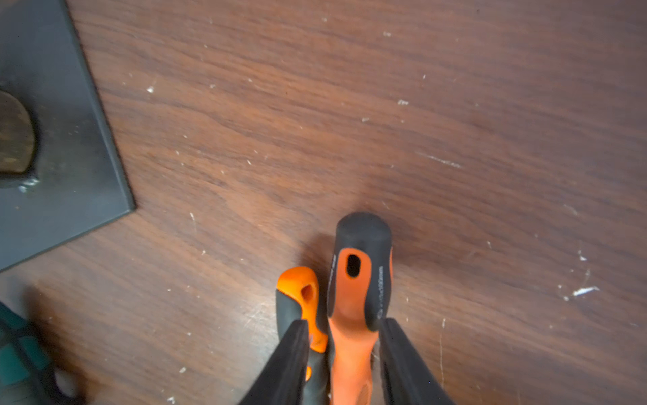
the larger orange-handled screwdriver located at (353, 301) along-axis offset from the gripper tips ... 1 cm
